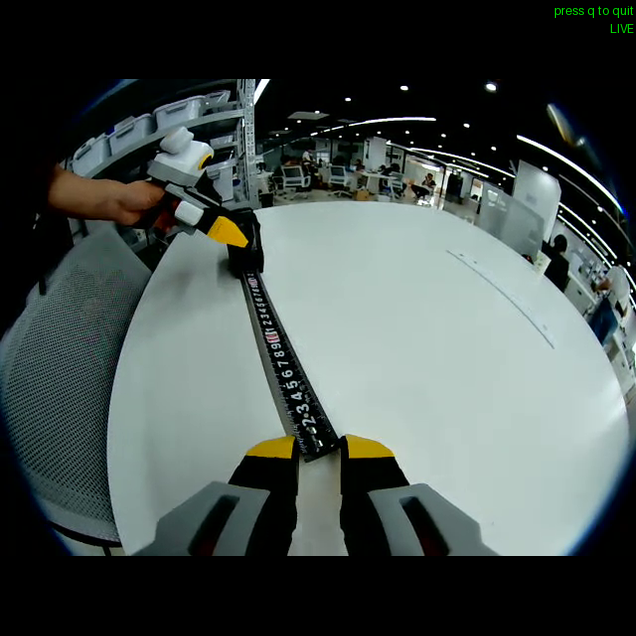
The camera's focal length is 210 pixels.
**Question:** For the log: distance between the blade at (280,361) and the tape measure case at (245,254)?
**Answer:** 162 mm

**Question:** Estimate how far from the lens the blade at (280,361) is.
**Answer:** 155 mm

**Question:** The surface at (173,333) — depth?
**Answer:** 185 mm

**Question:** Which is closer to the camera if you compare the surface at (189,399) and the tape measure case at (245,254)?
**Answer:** the surface at (189,399)

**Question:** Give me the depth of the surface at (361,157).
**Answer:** 3828 mm

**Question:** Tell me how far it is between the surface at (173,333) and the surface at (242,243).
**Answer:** 126 mm

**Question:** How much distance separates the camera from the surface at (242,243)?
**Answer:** 209 mm

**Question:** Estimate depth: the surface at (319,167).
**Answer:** 3719 mm

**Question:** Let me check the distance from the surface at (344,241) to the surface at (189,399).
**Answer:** 333 mm

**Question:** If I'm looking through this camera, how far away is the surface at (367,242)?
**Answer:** 350 mm

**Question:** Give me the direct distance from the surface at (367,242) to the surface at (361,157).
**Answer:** 5526 mm

